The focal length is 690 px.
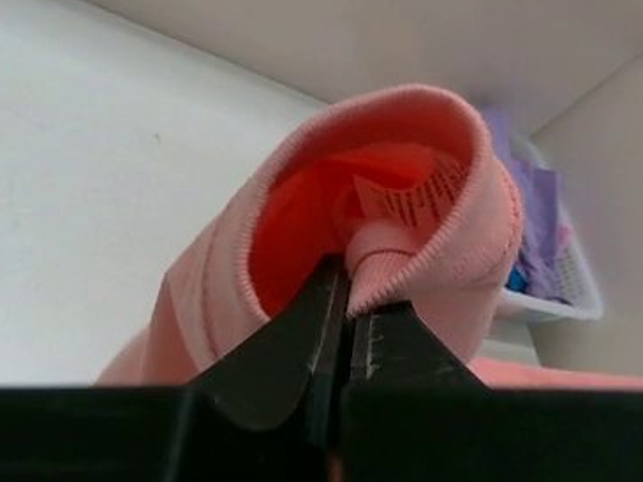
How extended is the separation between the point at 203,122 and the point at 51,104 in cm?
17.5

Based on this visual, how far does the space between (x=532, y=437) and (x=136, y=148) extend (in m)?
0.734

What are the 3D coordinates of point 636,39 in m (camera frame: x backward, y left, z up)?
(-0.975, -0.470, 0.300)

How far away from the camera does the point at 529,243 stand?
96.3cm

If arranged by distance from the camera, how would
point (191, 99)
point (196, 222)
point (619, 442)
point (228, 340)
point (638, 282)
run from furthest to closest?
point (638, 282) > point (191, 99) > point (196, 222) > point (228, 340) > point (619, 442)

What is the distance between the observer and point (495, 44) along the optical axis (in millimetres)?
952

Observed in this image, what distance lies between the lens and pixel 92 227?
0.652 metres

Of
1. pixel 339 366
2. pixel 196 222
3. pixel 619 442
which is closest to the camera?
pixel 619 442

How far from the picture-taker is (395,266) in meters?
0.128

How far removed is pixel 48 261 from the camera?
608mm

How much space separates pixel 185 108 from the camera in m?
0.806

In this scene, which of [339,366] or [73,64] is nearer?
[339,366]

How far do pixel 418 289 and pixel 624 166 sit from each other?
98.5cm

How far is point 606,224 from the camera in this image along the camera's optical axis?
3.281 feet

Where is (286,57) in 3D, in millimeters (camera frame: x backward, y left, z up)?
(-921, 46, 247)

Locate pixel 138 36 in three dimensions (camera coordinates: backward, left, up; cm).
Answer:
(-81.8, 21.4, 24.1)

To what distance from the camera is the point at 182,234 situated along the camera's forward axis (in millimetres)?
710

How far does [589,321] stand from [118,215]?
67.2 centimetres

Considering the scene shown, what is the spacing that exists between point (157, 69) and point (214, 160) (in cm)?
12.9

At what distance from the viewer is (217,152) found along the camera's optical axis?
80.1cm

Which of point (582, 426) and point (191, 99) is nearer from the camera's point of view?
point (582, 426)

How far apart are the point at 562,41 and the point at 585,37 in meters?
0.036

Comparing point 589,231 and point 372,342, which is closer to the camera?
point 372,342
